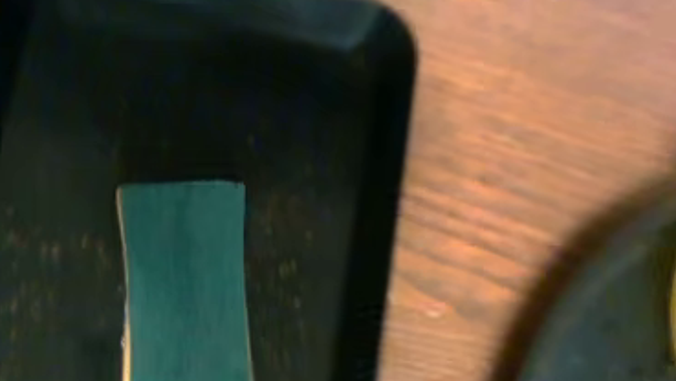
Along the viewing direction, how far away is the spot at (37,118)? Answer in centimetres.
approximately 26.0 centimetres
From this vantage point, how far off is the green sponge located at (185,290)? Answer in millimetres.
approximately 236 millimetres
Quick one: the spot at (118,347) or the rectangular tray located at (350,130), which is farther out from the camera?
the rectangular tray located at (350,130)
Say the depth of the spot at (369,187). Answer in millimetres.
approximately 293 millimetres
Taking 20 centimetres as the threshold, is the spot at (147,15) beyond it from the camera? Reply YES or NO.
YES
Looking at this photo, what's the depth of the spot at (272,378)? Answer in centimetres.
approximately 27.1 centimetres
